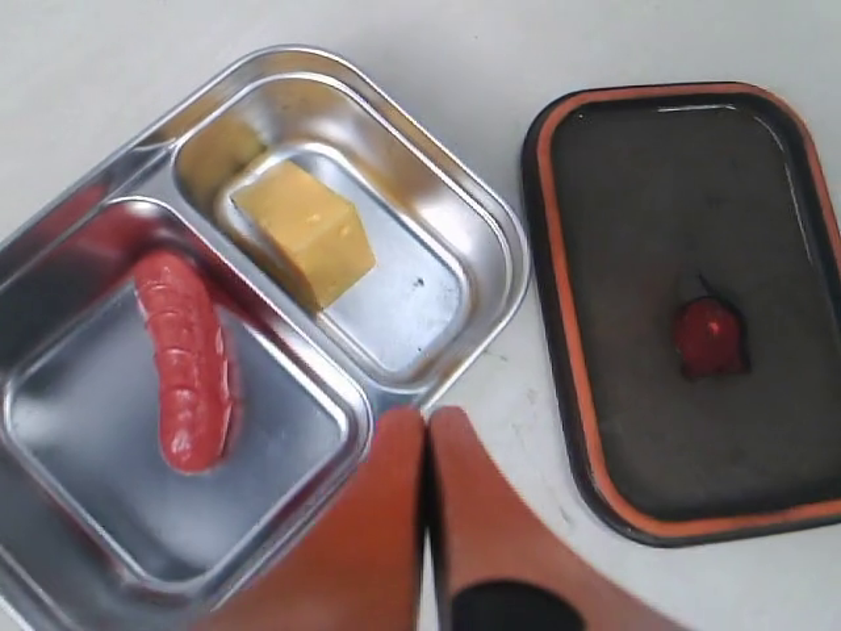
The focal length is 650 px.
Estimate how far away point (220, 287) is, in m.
0.281
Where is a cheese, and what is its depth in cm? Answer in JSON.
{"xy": [313, 229], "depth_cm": 25.9}
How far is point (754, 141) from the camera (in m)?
0.341
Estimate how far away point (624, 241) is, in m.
0.319
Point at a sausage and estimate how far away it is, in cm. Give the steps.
Pixel: (176, 303)
Opposite edges: (170, 252), (205, 470)
Size in the image = sqrt((205 - 170)^2 + (470 - 252)^2) = 221 px
Actual size ≈ 9.2 cm
Distance = focal length * actual size / size in the image = 650 * 9.2 / 221 = 27.1 cm
